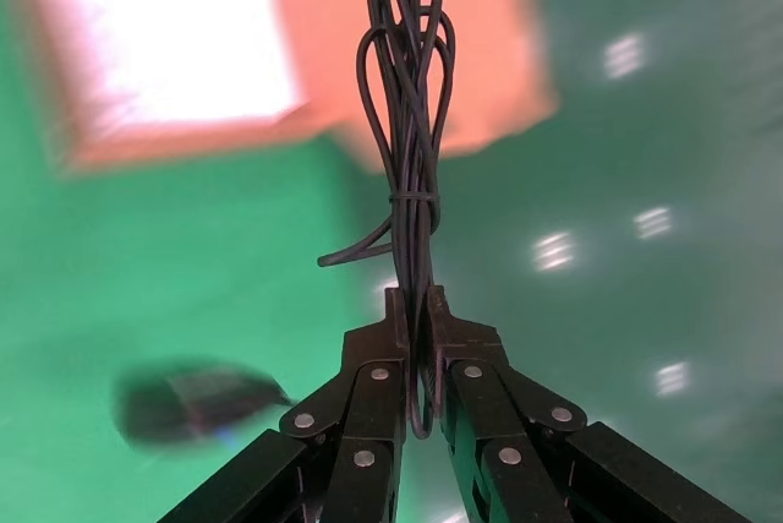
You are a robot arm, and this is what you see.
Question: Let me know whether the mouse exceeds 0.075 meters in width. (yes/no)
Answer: no

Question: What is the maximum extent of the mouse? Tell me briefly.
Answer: 0.122 meters, roughly.

